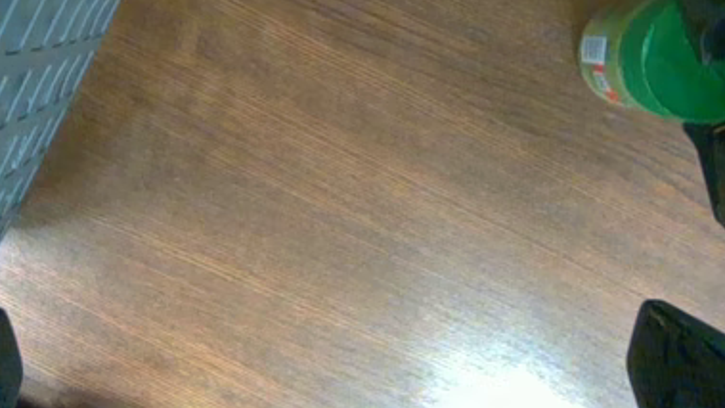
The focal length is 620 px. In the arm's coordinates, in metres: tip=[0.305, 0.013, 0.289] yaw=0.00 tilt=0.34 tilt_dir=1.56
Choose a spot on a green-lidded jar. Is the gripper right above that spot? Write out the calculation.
Green-lidded jar: pixel (643, 71)
Spot straight below the gripper: (328, 120)
Offset right in the image ≈ 0.156 m
Offset up in the image ≈ 0.035 m
Image right, in the arm's axes = (cos(yaw), sin(yaw)) = (cos(0.00), sin(0.00)) = (1.000, 0.000)
Image up, in the arm's axes = (-sin(yaw), cos(yaw)) = (0.000, 1.000)
Move = offset right × image right + offset up × image up = 0.156 × (1.000, 0.000) + 0.035 × (0.000, 1.000) = (0.156, 0.035) m
Target = tip + move = (0.305, 0.013) + (0.156, 0.035) = (0.461, 0.048) m
Length of the move = √(0.156² + 0.035²) = 0.160 m
Lined up (within 0.02 m)? 0.160 ≥ 0.02, so no
